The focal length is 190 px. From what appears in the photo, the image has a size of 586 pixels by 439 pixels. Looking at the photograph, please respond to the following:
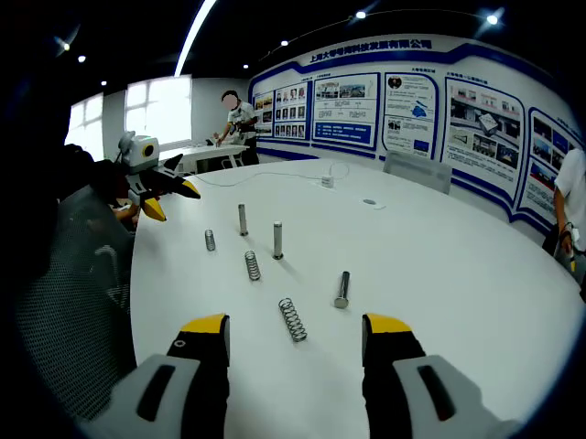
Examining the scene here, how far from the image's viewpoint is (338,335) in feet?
0.580

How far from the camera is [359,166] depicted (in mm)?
1106

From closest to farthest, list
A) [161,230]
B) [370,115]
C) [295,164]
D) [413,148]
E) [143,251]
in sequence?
[143,251]
[161,230]
[295,164]
[413,148]
[370,115]

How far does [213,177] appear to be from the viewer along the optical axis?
0.738m

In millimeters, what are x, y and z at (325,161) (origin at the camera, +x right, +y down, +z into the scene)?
(184, -419, 1183)

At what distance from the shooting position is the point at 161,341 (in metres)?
0.143

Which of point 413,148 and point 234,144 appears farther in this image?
point 234,144

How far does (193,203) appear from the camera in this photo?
486 millimetres

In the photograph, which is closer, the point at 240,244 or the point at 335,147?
the point at 240,244

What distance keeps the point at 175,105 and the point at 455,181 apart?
5.154 metres

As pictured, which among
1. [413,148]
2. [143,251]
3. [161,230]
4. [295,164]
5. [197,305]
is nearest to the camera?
[197,305]

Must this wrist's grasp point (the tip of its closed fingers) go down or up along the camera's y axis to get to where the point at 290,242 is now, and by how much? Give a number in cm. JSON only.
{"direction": "up", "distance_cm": 3.4}

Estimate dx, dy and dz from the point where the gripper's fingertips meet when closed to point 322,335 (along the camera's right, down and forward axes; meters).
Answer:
(0.023, 0.050, 0.051)

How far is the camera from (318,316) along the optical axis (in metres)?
0.199

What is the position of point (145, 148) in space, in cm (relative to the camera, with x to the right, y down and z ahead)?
(-26.3, -13.5, 23.8)

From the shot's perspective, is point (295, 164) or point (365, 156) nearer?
point (295, 164)

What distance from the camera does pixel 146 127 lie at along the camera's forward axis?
9.463 ft

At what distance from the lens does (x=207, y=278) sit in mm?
241

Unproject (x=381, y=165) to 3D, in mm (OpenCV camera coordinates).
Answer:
(1045, -752, 2155)

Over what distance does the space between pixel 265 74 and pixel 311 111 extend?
188.0cm

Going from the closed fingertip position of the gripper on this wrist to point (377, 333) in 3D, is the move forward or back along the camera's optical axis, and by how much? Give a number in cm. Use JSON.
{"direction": "back", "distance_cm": 4.5}

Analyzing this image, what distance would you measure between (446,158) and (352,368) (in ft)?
7.061

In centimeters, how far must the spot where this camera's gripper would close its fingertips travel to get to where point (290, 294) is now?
10.6

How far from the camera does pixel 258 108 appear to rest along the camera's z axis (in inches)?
153.53

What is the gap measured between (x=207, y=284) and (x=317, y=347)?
0.160 meters

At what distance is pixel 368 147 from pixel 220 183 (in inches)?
83.61

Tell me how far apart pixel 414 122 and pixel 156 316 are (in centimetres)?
238.3
